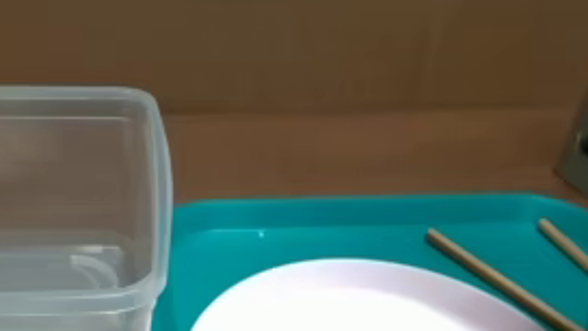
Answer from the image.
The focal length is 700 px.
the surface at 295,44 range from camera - 61.4 cm.
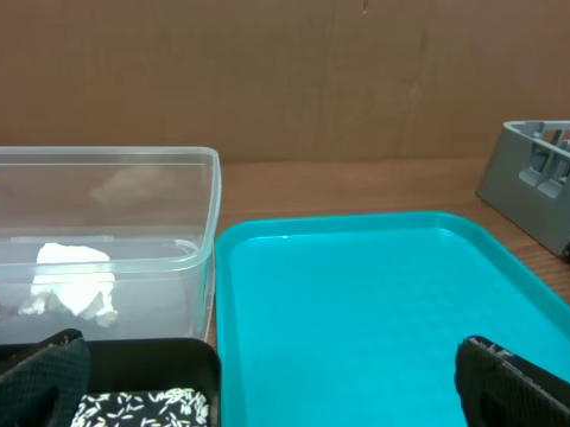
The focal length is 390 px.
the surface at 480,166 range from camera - 64.6 cm.
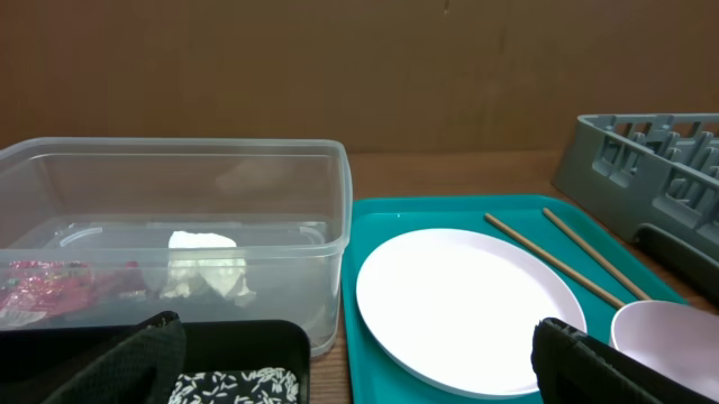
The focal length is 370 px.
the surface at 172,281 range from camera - 23.1 cm.
